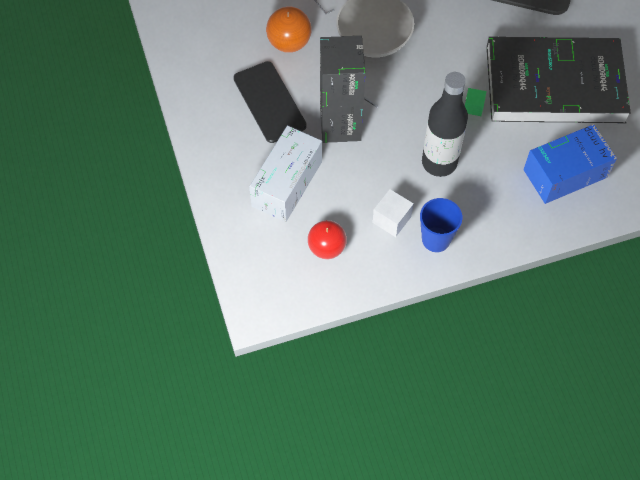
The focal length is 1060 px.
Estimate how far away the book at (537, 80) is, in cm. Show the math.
Physical span ≈ 23.0 cm
Edge pixels: (489, 80), (625, 80)
Span in pixels = 625 - 489 = 136 px
Distance = focal length * physical span / span in pixels = 1060 * 23.0 / 136 = 179.3 cm
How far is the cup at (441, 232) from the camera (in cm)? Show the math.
Physical span ≈ 8.5 cm
Edge pixels: (441, 198), (441, 251)
Span in pixels = 251 - 198 = 53 px
Distance = focal length * physical span / span in pixels = 1060 * 8.5 / 53 = 170.0 cm
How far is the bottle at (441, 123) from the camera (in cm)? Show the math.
Physical span ≈ 5.8 cm
Edge pixels: (428, 121), (465, 127)
Span in pixels = sqrt((465 - 428)^2 + (127 - 121)^2) = 37 px
Distance = focal length * physical span / span in pixels = 1060 * 5.8 / 37 = 166.2 cm
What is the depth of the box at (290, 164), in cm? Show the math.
Physical span ≈ 14.3 cm
Edge pixels: (263, 211), (309, 135)
Span in pixels = sqrt((309 - 263)^2 + (211 - 135)^2) = 89 px
Distance = focal length * physical span / span in pixels = 1060 * 14.3 / 89 = 170.3 cm
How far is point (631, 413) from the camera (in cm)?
234.5
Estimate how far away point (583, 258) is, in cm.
251.4
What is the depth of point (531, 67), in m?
1.815
